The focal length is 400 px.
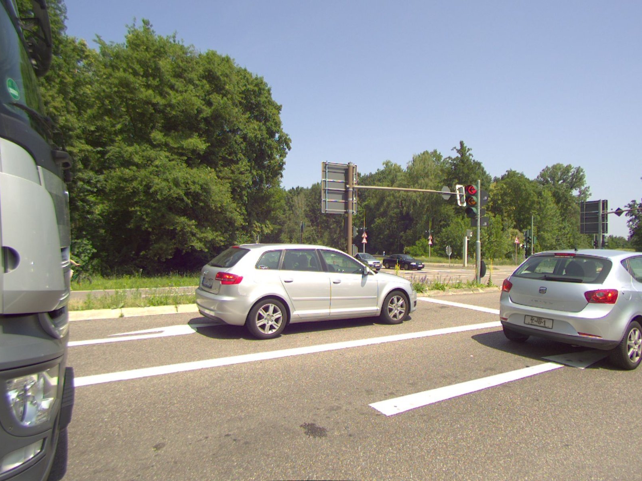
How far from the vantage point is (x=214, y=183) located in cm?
2297

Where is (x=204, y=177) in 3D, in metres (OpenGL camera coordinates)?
(-6.50, 3.36, -21.87)

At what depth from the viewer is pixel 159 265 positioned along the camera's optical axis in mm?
26140

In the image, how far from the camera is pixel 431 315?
8012mm

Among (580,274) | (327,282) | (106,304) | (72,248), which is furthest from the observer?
(72,248)

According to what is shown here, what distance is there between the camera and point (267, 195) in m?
35.6

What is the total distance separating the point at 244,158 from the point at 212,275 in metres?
22.8

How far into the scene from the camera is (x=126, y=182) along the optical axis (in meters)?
19.3

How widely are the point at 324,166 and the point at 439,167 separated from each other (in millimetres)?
57673

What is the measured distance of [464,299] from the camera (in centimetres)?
1024

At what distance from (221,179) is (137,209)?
5990mm

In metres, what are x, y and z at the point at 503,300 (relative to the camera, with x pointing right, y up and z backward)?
(2.62, -0.83, -5.70)

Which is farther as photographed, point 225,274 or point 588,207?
point 588,207

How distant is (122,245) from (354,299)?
20.6 meters

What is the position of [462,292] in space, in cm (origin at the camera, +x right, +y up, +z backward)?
(415, -148, -1167)

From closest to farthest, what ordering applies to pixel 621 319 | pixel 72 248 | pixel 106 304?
pixel 621 319 → pixel 106 304 → pixel 72 248

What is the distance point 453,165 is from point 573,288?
251 ft

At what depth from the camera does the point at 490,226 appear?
196 ft

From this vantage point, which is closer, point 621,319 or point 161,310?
point 621,319

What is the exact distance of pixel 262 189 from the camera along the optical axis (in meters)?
38.0

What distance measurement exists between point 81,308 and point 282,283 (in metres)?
3.91

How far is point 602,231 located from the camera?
3825cm

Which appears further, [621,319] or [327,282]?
[327,282]
